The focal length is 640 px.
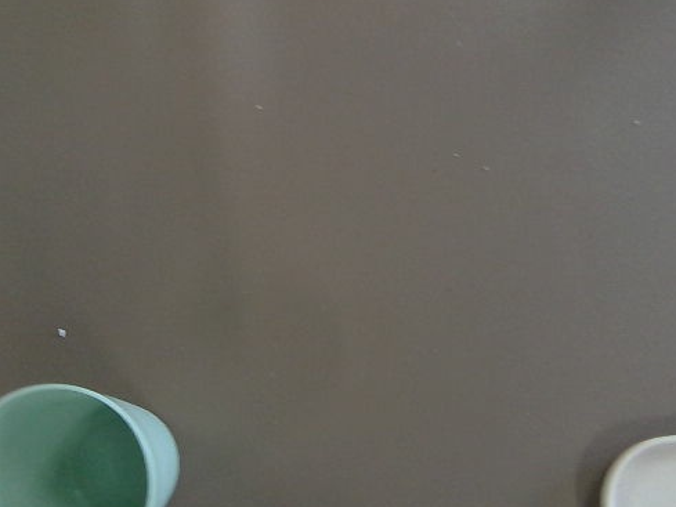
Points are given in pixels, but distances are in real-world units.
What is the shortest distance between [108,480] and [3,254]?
0.129m

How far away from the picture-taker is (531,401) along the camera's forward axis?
319 mm

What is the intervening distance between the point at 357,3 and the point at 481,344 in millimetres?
201

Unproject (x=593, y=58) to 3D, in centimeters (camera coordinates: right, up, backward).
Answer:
(14.1, 10.8, -35.8)

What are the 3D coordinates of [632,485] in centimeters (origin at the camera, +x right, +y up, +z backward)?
(14.2, -11.2, -30.9)

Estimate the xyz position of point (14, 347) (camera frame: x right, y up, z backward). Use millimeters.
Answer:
(-164, -48, -324)

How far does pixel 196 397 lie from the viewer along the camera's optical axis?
31.9 centimetres

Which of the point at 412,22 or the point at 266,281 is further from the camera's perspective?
the point at 412,22

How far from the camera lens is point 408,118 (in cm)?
35.0

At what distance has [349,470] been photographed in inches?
12.28

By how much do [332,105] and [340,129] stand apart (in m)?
0.014

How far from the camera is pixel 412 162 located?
34.5 centimetres

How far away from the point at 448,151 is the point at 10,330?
246mm

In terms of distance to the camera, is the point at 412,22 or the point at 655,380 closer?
the point at 655,380

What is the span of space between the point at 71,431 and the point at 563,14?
34.1cm

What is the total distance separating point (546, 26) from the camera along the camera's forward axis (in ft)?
1.188

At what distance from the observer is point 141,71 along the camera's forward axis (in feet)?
1.167

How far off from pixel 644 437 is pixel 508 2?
0.244 m

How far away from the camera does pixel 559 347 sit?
1.066ft

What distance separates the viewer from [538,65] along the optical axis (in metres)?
0.357
